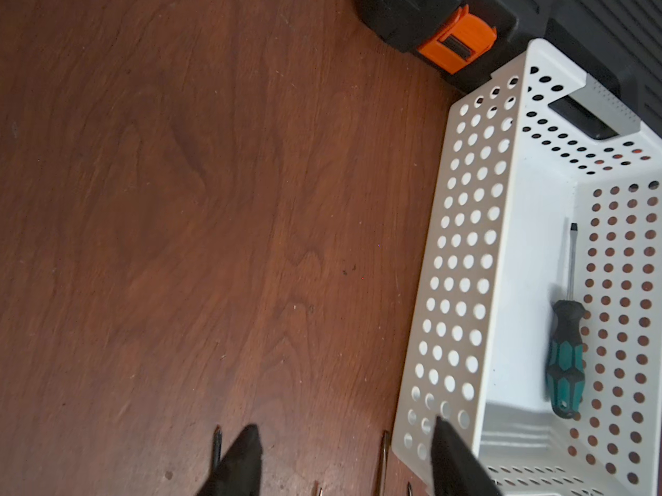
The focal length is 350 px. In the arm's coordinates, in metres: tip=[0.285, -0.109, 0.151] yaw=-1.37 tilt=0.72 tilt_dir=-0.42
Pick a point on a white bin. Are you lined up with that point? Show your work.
White bin: at (459, 265)
Spot straight below the gripper: (240, 343)
Offset right in the picture ≈ 0.136 m
Offset up in the picture ≈ 0.045 m
Picture right, in the arm's axes = (cos(yaw), sin(yaw)) = (cos(-1.37), sin(-1.37)) = (0.199, -0.980)
Picture up, in the arm's axes = (-sin(yaw), cos(yaw)) = (0.980, 0.199)
Move = offset right × picture right + offset up × picture up = 0.136 × (0.199, -0.980) + 0.045 × (0.980, 0.199) = (0.071, -0.124) m
Target = tip + move = (0.285, -0.109) + (0.071, -0.124) = (0.356, -0.233) m
Length of the move = √(0.071² + (-0.124)²) = 0.143 m
Lined up (within 0.02 m)? 0.143 ≥ 0.02, so no
